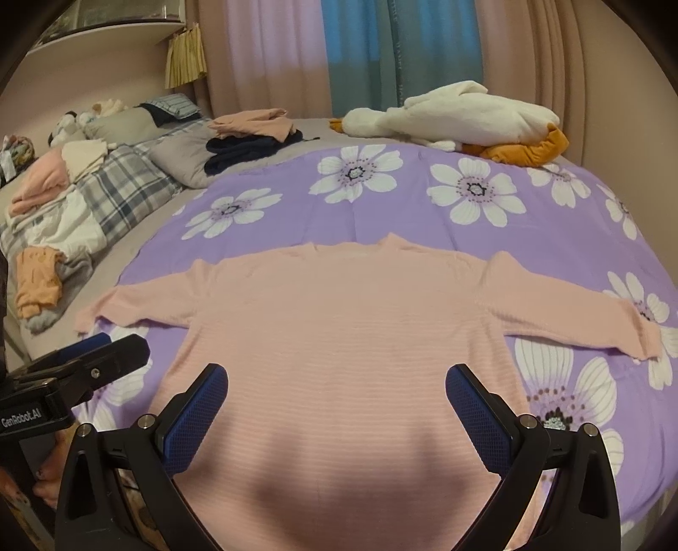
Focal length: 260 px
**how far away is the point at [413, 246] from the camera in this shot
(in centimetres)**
37.7 centimetres.

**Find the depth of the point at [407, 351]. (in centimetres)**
24.9 centimetres.

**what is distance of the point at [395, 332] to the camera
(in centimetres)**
26.9 centimetres.

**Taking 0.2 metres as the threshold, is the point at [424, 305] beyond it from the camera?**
Yes.

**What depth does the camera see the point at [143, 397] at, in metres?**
0.223 metres.

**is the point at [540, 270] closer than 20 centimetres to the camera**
No.

